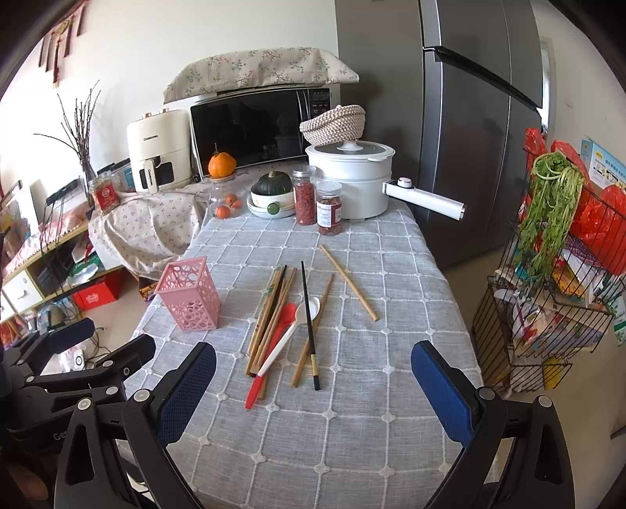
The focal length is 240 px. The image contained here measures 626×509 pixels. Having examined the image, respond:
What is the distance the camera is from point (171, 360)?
318 millimetres

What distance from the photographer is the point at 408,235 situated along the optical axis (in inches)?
21.57

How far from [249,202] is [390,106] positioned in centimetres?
55.9

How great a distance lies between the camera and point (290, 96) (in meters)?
0.59

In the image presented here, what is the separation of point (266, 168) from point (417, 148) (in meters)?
0.49

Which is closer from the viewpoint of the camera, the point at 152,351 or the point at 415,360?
the point at 415,360

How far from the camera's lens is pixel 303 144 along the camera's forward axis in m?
0.72

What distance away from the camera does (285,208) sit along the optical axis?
60.8cm

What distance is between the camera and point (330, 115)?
47.6 cm

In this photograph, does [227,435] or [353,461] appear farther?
[227,435]

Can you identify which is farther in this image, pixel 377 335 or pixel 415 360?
pixel 377 335

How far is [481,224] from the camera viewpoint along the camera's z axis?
802 millimetres

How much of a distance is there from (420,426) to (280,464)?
0.17 metres

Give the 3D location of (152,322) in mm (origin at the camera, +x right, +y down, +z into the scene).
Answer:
(-308, 89, 377)

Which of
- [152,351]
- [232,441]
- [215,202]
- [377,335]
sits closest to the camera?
[152,351]

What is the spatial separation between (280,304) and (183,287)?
0.16m

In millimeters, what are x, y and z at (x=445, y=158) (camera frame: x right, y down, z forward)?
(366, -330, 549)

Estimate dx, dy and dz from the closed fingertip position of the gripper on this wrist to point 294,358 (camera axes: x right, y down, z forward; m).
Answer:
(-0.030, 0.080, 0.197)

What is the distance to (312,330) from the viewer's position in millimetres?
349

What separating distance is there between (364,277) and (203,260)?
289mm

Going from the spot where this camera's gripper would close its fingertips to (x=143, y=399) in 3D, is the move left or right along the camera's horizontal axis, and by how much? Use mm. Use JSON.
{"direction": "left", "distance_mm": 61}

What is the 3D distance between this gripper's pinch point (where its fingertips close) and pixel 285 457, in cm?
19.1

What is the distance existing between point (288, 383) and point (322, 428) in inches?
3.03

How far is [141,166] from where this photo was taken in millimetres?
594

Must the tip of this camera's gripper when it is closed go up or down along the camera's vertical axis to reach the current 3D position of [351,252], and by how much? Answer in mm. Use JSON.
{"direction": "up", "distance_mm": 85}

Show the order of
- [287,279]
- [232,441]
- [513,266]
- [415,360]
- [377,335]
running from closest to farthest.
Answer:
[415,360] < [232,441] < [377,335] < [287,279] < [513,266]

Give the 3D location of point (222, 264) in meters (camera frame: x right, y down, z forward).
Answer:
(-0.204, -0.025, 0.502)
